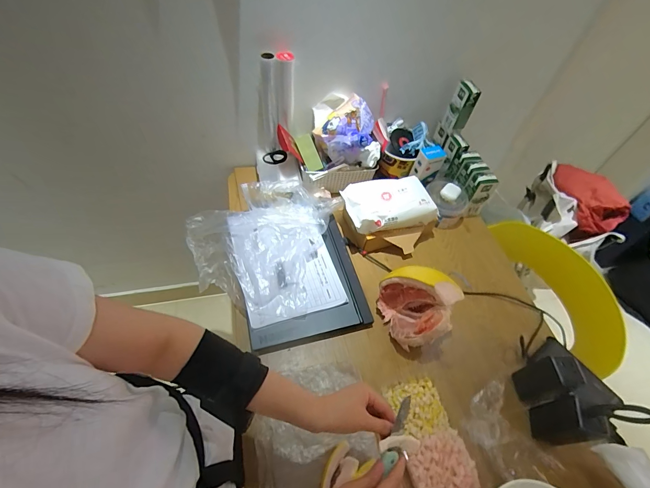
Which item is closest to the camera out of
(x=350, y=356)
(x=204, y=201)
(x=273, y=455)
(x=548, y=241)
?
(x=273, y=455)

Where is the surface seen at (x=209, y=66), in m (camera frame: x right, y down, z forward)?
(-0.244, -0.377, 0.689)

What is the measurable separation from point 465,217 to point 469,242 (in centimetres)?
7.6

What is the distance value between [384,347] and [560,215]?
92.1 cm

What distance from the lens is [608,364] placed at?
74.0cm

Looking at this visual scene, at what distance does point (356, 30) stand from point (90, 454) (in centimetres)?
82.6

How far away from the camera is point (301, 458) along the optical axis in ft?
1.85

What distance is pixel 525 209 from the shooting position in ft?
4.65

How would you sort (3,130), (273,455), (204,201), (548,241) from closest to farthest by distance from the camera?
(273,455) < (3,130) < (548,241) < (204,201)

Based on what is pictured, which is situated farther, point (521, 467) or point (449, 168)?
point (449, 168)

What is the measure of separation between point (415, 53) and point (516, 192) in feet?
2.83

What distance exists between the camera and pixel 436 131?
1.00 m

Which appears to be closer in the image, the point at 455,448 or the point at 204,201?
the point at 455,448

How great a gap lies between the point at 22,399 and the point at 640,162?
6.916ft

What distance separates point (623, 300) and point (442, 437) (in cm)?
177.5

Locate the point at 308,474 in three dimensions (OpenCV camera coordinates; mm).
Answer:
(-27, 385, 551)

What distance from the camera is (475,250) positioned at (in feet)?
2.85

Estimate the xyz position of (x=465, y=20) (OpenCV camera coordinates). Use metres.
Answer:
(0.324, -0.516, 0.745)

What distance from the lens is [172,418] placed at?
404 millimetres

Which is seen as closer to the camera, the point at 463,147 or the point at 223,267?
the point at 223,267

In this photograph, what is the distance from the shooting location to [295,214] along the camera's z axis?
76.9 cm

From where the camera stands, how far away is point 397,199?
777mm

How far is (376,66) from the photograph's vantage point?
2.683 ft
